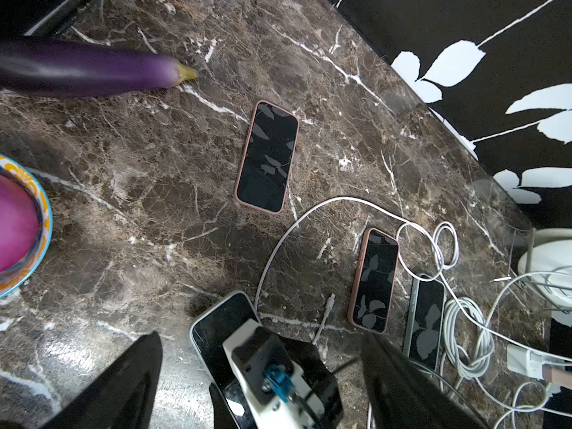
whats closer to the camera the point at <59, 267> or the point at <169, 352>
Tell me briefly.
I'd say the point at <59, 267>.
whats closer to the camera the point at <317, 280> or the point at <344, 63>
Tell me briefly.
I'd say the point at <317, 280>.
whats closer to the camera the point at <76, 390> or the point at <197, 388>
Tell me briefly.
I'd say the point at <76, 390>.
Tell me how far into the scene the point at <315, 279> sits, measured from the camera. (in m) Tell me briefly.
About 0.371 metres from the camera.
